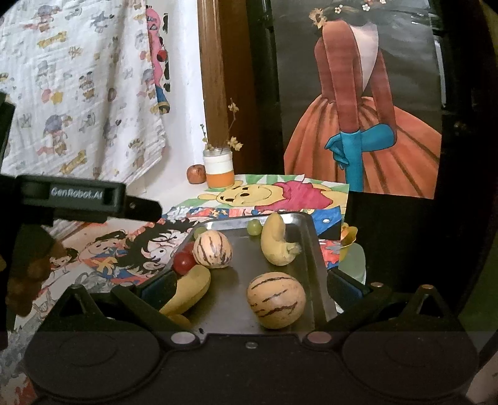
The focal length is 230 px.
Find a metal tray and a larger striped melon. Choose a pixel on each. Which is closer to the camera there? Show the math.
Metal tray: pixel (223, 311), depth ≈ 22.9 cm
Larger striped melon: pixel (275, 296), depth ≈ 17.8 cm
Comparison: 17.8 < 22.9
Closer to the camera: larger striped melon
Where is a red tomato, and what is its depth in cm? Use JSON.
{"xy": [184, 260], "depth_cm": 28.8}
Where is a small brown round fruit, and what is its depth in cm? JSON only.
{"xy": [196, 173], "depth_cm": 68.3}
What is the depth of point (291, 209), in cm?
46.6
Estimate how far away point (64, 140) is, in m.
0.335
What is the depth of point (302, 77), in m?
0.700
